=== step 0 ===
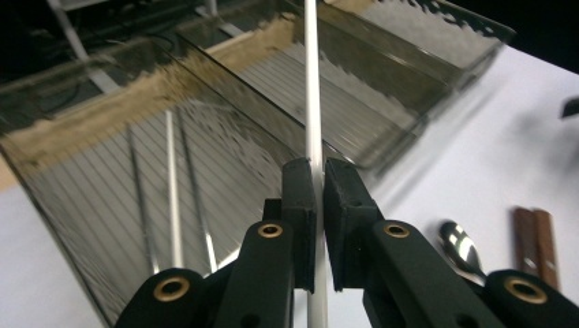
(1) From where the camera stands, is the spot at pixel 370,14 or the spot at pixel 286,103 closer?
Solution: The spot at pixel 286,103.
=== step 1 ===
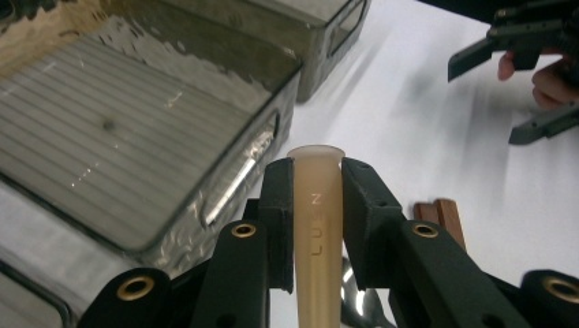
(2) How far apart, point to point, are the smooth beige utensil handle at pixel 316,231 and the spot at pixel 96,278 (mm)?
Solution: ~166 mm.
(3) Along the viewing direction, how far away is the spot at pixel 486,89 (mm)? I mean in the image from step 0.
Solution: ~423 mm.
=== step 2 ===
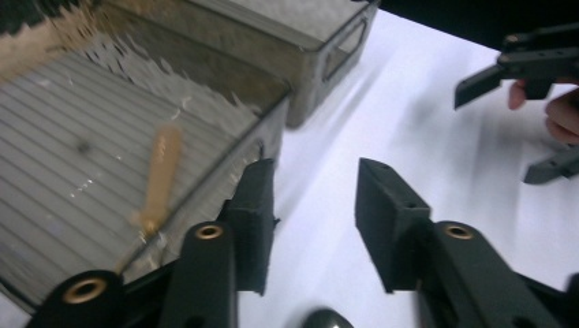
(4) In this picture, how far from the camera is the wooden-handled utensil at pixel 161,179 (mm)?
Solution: ~209 mm.
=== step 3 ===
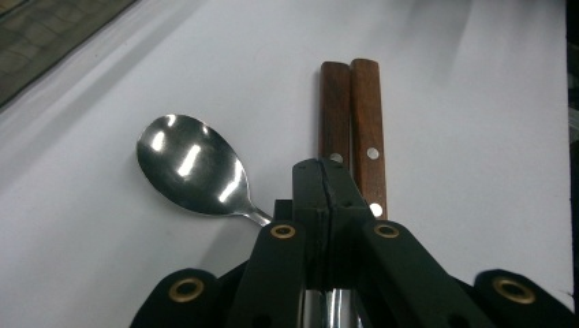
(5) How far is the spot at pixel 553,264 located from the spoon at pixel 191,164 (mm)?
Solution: ~172 mm.
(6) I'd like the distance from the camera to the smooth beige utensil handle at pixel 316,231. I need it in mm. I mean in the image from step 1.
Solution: ~77 mm.
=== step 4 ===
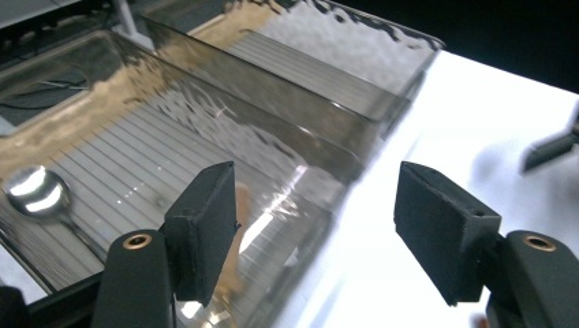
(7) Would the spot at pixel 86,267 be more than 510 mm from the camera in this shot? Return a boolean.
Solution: False
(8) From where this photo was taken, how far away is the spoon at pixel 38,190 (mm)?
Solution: ~232 mm.
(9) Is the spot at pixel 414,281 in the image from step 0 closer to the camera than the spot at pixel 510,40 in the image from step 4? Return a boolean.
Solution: True
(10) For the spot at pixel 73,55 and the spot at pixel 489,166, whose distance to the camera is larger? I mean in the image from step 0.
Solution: The spot at pixel 73,55.
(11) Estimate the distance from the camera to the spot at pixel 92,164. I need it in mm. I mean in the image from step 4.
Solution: ~263 mm.
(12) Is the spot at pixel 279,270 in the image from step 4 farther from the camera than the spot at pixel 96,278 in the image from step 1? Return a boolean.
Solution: True
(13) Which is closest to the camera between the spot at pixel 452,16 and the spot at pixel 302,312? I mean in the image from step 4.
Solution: The spot at pixel 302,312.
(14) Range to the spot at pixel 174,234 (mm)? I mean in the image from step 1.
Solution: ~131 mm.
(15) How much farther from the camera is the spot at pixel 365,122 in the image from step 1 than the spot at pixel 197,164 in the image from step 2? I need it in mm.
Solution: 53 mm.
